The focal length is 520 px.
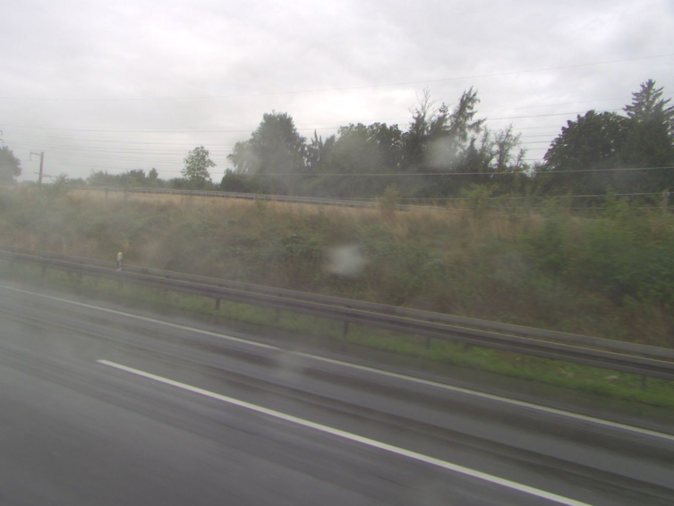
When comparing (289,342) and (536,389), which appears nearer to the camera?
(536,389)

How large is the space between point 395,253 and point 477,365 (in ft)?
23.3

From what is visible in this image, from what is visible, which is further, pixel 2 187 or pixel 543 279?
pixel 2 187

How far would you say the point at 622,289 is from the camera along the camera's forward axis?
15.4 meters

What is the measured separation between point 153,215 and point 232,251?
6601 millimetres

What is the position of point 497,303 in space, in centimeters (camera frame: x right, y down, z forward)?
(443, 136, 1532)

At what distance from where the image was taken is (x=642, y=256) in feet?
48.6

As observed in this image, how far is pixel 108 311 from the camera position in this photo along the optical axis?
11427mm

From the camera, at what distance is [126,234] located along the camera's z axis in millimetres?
22797

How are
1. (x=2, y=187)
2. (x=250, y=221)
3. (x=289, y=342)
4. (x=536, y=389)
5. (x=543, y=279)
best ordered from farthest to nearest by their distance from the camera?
(x=2, y=187), (x=250, y=221), (x=543, y=279), (x=289, y=342), (x=536, y=389)

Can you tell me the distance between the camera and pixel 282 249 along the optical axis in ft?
59.6

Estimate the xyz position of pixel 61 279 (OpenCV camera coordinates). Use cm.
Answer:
(-950, 89, 1706)

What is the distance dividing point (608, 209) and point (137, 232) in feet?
60.6

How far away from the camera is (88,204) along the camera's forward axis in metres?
28.2

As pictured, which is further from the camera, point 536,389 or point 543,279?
point 543,279

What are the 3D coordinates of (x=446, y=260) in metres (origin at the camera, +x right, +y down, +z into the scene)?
(3.35, 0.24, 16.90)

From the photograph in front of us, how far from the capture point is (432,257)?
17.4m

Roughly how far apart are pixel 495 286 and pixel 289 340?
21.9 feet

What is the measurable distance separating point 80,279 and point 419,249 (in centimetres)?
1128

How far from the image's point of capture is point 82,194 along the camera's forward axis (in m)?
29.8

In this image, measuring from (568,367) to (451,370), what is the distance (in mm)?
3269

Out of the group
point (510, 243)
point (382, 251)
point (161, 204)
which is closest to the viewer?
point (382, 251)

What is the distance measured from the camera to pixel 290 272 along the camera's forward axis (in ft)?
58.7
